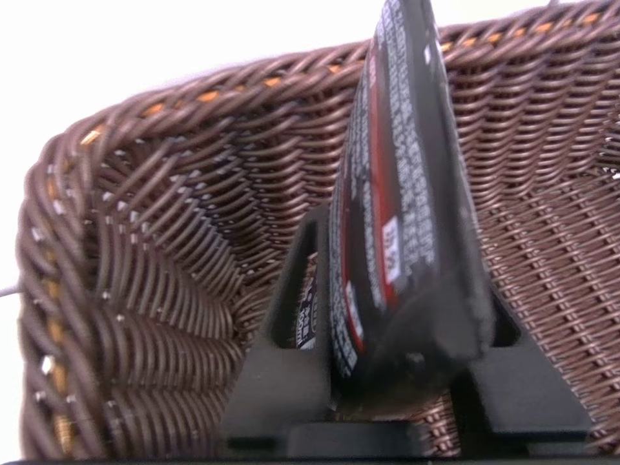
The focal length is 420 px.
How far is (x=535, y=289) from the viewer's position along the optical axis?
201 mm

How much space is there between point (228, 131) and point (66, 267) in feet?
0.208

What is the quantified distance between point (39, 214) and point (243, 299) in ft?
0.340

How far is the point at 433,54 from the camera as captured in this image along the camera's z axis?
0.207 ft

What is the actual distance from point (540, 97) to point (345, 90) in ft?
0.297

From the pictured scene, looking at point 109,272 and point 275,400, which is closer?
point 275,400

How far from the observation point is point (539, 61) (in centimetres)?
15.3

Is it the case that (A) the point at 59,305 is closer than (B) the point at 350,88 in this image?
Yes

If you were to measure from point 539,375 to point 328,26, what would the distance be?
0.284m

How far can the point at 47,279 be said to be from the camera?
0.103 metres

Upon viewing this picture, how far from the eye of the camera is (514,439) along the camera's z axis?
0.062 meters

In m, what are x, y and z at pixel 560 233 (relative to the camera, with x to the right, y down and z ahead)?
(0.134, 0.000, 0.213)

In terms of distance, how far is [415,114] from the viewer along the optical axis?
0.200 feet

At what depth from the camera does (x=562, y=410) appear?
0.065m

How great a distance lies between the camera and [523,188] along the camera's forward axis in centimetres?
22.2

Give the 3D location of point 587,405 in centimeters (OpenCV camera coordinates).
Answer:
(12.5, 7.8, 17.6)

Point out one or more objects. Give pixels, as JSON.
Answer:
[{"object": "tube", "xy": [401, 194]}]

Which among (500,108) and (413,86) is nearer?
(413,86)
